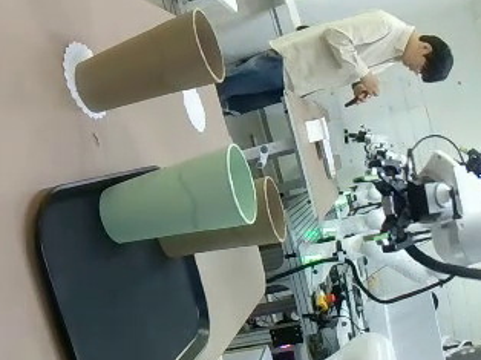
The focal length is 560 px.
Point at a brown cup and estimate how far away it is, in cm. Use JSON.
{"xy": [175, 57], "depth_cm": 55.8}
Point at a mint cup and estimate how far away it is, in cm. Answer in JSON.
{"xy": [206, 193], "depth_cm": 54.9}
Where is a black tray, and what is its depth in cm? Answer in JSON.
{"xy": [126, 302], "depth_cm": 62.0}
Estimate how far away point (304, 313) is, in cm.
254.3
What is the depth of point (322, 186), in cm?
270.7
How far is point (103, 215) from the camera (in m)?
0.601
